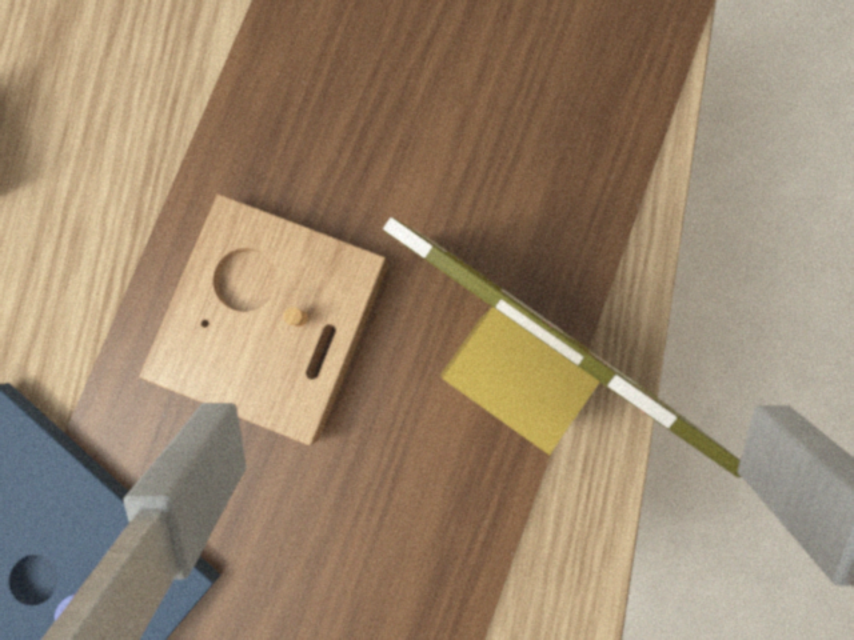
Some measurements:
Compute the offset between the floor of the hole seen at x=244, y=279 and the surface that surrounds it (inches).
0.3

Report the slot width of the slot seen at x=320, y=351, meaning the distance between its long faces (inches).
0.3

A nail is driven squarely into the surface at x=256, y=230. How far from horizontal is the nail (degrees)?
90

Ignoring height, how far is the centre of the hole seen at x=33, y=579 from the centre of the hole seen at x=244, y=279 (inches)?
7.3

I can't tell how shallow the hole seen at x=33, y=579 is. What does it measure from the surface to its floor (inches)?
0.3

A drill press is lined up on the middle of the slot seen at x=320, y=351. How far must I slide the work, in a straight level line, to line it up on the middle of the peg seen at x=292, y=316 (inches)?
0.8

